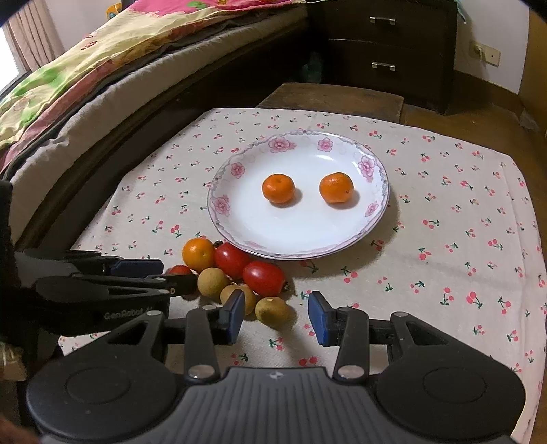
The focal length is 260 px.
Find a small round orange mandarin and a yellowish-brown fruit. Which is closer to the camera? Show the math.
Small round orange mandarin: at (278, 187), depth ≈ 25.7 cm
Yellowish-brown fruit: at (272, 312), depth ≈ 19.1 cm
Comparison: 19.1 < 25.7
Closer to the camera: yellowish-brown fruit
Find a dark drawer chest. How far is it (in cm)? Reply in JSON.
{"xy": [397, 46], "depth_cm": 66.4}
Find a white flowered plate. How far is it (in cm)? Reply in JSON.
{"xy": [306, 227], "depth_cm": 24.9}
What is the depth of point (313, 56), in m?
0.807
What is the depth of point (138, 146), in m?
0.377
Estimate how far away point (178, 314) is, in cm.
22.3
